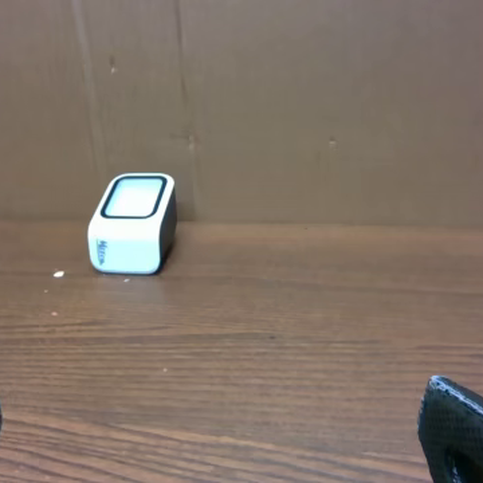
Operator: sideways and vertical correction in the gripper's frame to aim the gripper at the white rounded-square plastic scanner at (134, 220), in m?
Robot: Left 0.09 m; down 0.12 m.
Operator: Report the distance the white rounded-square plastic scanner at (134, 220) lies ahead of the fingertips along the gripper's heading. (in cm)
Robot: 41 cm.
